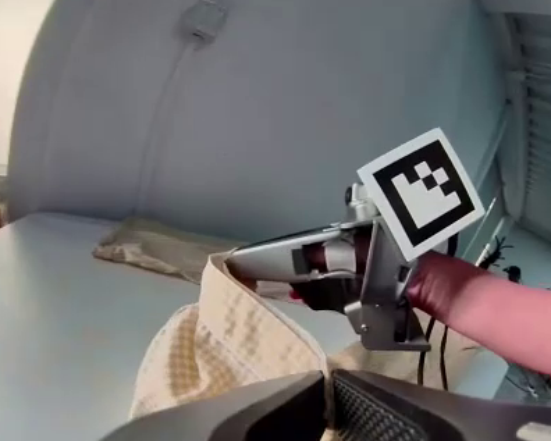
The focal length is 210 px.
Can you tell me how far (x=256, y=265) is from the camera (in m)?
0.167

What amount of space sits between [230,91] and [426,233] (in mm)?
577

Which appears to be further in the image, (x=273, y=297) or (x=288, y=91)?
(x=288, y=91)

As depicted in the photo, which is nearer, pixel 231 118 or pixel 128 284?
pixel 128 284

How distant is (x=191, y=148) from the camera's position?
1.766 ft

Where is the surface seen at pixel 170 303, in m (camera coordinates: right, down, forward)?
(-0.153, 0.110, 0.277)

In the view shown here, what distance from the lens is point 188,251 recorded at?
43.4cm

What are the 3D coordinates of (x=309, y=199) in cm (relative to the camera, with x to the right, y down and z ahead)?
(11.6, -7.4, 73.3)

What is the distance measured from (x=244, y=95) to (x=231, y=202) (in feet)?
0.942

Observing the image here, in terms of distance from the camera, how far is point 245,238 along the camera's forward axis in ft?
2.230

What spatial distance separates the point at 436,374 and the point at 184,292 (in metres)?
0.433

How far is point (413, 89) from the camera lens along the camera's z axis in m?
0.732

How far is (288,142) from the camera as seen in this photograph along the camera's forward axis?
0.633 m

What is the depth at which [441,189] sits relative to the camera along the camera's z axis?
0.106 metres

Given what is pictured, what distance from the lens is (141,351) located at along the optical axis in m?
0.190

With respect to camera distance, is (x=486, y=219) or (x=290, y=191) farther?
(x=486, y=219)

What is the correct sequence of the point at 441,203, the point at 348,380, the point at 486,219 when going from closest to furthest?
the point at 348,380 → the point at 441,203 → the point at 486,219

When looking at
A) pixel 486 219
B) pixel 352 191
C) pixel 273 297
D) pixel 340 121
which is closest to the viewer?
pixel 352 191

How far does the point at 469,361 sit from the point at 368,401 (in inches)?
19.14

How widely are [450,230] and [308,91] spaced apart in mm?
628

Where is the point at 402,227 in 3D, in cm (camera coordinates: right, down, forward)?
(7.3, 0.1, 10.8)

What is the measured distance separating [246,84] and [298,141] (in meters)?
0.214

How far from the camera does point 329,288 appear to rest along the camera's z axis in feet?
0.602
